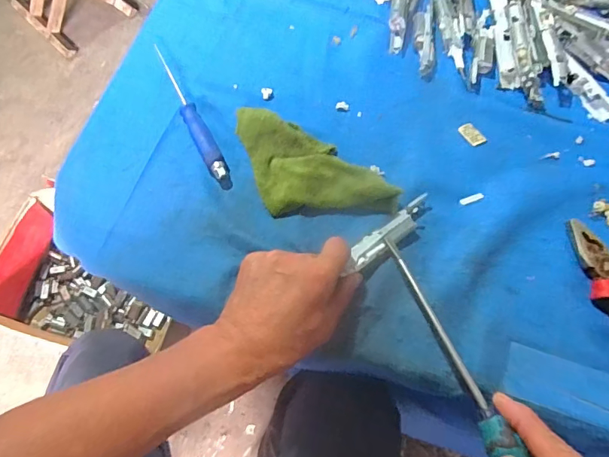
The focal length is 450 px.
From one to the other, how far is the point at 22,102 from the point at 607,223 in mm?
1361

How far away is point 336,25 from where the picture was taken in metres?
0.511

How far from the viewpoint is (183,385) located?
0.300 meters

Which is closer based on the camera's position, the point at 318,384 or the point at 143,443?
the point at 143,443

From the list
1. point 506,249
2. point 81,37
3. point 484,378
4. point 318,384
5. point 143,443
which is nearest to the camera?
point 143,443

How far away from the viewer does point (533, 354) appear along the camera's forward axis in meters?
0.387

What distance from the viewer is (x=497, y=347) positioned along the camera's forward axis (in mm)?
388

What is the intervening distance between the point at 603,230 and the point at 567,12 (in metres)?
0.245

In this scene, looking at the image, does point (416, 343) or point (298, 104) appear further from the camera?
point (298, 104)

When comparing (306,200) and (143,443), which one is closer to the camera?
(143,443)

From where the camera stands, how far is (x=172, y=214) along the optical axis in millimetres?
412

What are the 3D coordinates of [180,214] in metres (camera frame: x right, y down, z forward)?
(-0.118, -0.014, 0.413)

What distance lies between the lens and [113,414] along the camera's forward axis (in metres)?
0.276

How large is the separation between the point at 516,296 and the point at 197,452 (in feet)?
2.440

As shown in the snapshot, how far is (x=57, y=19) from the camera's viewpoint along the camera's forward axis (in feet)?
3.999

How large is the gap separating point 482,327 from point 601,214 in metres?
0.164

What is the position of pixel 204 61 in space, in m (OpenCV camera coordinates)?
(-0.113, -0.188, 0.478)

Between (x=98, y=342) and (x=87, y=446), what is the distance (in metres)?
0.331

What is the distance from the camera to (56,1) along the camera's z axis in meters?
1.191

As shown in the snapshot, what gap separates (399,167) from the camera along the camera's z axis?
0.453 meters

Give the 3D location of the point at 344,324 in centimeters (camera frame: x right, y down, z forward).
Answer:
(3.0, 7.7, 38.0)

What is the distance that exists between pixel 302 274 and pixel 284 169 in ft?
0.406

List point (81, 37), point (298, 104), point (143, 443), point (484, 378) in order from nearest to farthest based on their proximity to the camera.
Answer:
point (143, 443), point (484, 378), point (298, 104), point (81, 37)
